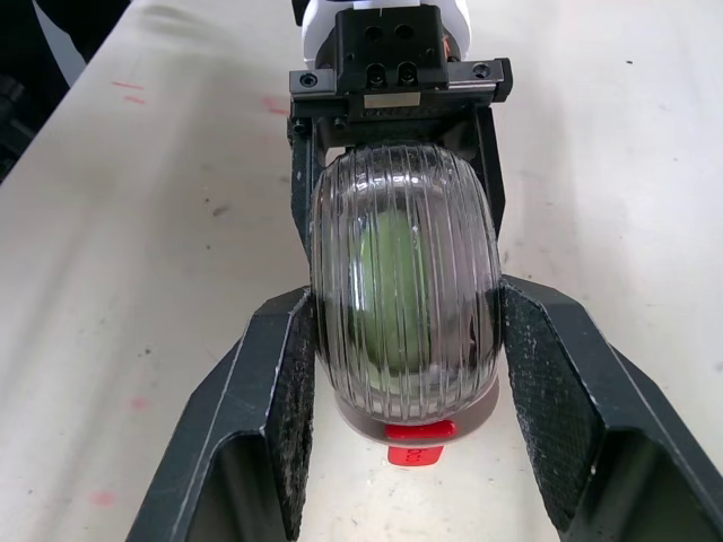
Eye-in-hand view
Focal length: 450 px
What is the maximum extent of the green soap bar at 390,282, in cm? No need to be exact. 3cm
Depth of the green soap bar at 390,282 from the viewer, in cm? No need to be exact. 9cm
